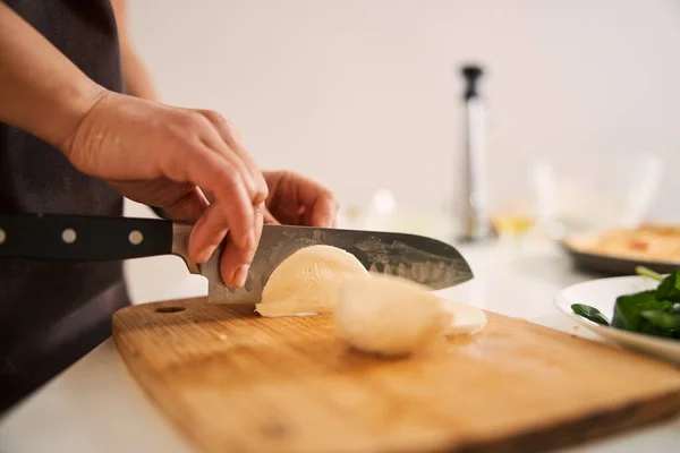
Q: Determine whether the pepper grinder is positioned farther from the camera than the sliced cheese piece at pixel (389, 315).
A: Yes.
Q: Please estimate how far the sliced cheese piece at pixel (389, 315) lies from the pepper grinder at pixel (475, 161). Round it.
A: It comes to 63 centimeters.
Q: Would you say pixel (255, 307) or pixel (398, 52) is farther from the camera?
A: Looks like pixel (398, 52).
